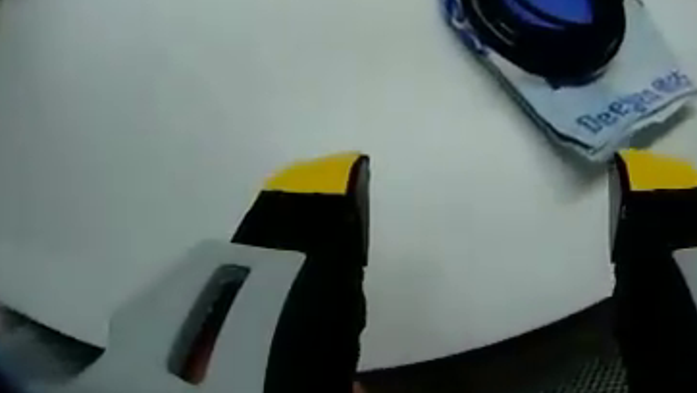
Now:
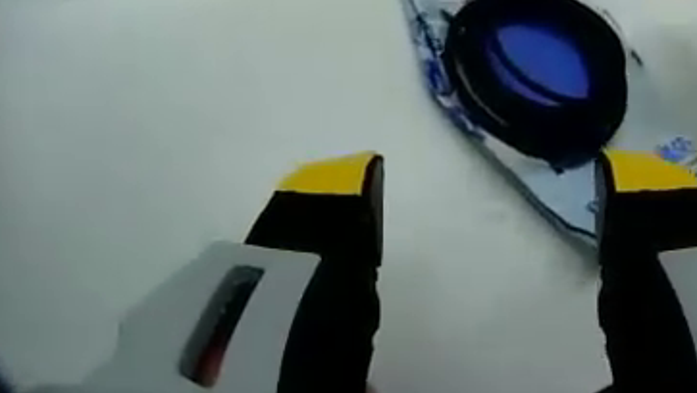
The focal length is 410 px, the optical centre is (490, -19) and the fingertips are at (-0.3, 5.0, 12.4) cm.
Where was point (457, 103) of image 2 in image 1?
[469, 26]
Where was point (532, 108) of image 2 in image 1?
[537, 31]
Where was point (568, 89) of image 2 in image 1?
[572, 16]
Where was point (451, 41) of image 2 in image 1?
out of view
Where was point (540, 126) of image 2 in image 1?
[543, 47]
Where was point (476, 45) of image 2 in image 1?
out of view
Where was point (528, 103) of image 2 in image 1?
[534, 27]
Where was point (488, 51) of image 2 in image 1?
out of view
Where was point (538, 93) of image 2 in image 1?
[543, 19]
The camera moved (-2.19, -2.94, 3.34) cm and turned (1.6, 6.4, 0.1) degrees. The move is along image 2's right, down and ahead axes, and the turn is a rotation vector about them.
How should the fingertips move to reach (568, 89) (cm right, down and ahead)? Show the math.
In image 1: (572, 16)
Lens distortion: small
With the camera's turn undone = (572, 16) rotated by (-1.6, -6.4, -0.1) degrees = (525, 27)
Parallax in y = 27 - 89 = -62 px
Pixels from centre = 27 - (-19) = 46 px
Depth = (focal length * move down - pixels from centre * move ahead) / parallax = (410 * (-2.94) - 46 * 3.34) / (-62) = (-1205.4 - 153.64) / (-62) = -1359.04 / (-62) = 21.9 cm
Right of the camera ~ 4.3 cm
Down from the camera ~ 6.0 cm
Offset = (right, down, depth) - fingertips = (4.3, 6.0, 21.9) - (-0.3, 5.0, 12.4) = (4.6, 1.0, 9.5) cm
If I closed now, would that point be between the fingertips? no
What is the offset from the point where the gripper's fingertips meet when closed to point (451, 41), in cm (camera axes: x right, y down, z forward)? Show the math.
In image 1: out of view, so can't triangulate
Depth ~ 22.0 cm
Right of the camera = (x - centre x) * depth / focal length = (451 - 490) * 22.0 / 410 = -2.1 cm
Down from the camera = (y - centre y) * depth / focal length = (41 - (-19)) * 22.0 / 410 = 3.2 cm
Offset = (right, down, depth) - fingertips = (-2.1, 3.2, 22.0) - (-0.3, 5.0, 12.4) = (-1.8, -1.8, 9.6) cm
If I closed now, would that point be between the fingertips? no
